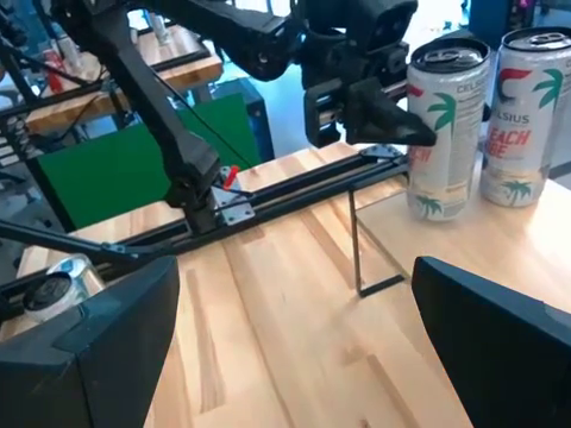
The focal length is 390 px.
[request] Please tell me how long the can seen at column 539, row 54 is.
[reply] 15.6 cm.
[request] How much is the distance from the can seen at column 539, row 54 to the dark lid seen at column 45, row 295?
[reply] 50.9 cm.
